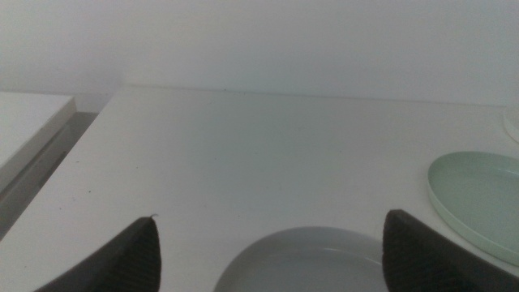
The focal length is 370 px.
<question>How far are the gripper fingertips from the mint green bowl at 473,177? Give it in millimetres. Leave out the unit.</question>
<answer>420</answer>
